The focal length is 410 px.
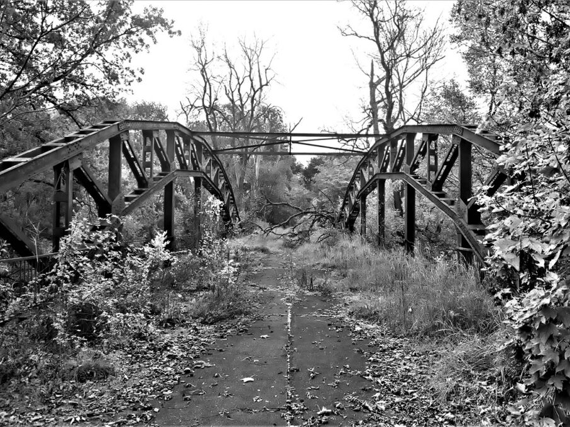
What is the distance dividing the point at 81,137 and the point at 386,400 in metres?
5.74

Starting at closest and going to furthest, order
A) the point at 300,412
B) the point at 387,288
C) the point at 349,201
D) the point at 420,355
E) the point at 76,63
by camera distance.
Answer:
1. the point at 300,412
2. the point at 420,355
3. the point at 387,288
4. the point at 76,63
5. the point at 349,201

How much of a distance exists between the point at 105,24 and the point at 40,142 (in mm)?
3853

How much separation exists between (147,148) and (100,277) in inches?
186

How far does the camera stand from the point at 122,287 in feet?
18.1

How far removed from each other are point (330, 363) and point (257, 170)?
103 feet

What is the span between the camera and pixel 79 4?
10.8m

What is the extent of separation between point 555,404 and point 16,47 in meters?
13.3

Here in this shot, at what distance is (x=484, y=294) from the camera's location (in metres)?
5.17

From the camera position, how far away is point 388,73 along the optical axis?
18969 millimetres

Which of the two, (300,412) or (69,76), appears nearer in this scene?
(300,412)

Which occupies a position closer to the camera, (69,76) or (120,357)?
(120,357)

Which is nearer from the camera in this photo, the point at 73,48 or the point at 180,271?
the point at 180,271

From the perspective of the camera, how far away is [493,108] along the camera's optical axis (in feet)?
13.6

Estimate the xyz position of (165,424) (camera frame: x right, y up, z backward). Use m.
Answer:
(-0.98, -1.73, -3.35)

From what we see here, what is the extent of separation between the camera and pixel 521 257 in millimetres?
3227

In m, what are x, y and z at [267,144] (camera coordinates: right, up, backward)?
(-0.63, 2.54, -14.82)

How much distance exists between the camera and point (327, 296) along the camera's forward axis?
8.09 meters

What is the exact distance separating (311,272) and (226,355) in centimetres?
584

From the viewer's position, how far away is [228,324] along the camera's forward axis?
6.11 metres

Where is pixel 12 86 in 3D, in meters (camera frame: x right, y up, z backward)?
(-6.53, 3.05, -9.91)

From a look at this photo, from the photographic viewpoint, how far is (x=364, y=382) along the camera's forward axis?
4.14 metres

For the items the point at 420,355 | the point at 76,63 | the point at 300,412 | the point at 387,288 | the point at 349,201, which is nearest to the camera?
the point at 300,412
